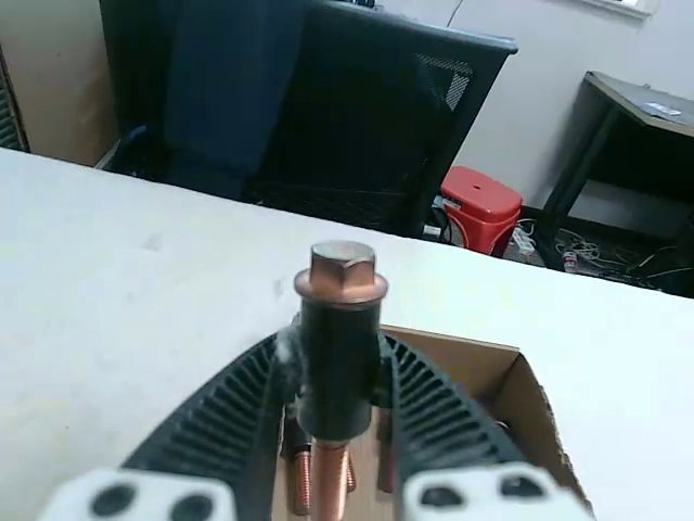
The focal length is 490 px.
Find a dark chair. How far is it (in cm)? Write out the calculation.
Position in the image: (358, 109)
Edges: (109, 61), (464, 139)
Size in the image = √((464 − 109)² + (139 − 61)²) = 363 px
Real size ≈ 49.9 cm
Distance from the camera = focal length × real size / size in the image = 490 × 49.9 / 363 = 67.4 cm
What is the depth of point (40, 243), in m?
0.384
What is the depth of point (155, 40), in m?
0.586
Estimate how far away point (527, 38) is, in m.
2.096
